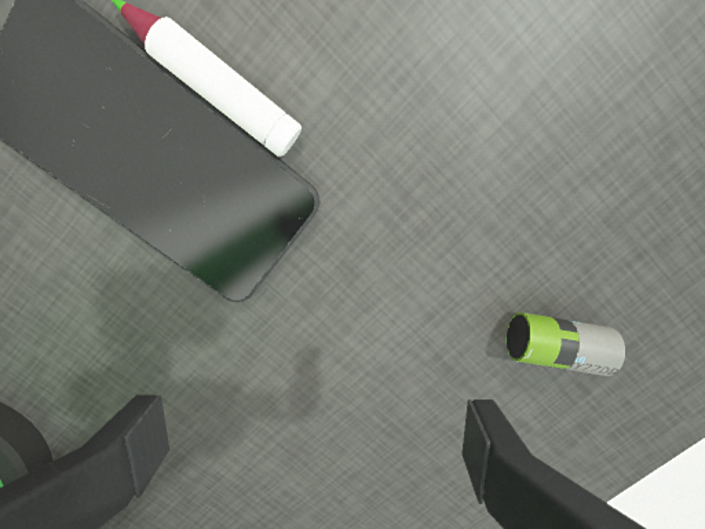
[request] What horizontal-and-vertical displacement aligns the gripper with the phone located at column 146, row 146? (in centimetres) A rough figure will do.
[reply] left 9, then up 7
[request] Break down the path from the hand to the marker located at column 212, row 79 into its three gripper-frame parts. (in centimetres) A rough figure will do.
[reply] left 5, then up 9, then forward 10
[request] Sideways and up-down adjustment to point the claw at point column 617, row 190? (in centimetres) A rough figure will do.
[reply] right 14, then up 5
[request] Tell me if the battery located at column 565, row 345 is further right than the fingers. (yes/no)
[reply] yes
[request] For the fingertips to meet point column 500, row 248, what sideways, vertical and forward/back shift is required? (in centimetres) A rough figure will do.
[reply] right 9, then up 1, then forward 12
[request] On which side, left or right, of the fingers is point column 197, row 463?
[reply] left
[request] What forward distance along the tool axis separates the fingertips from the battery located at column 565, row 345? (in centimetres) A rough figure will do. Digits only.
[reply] 9
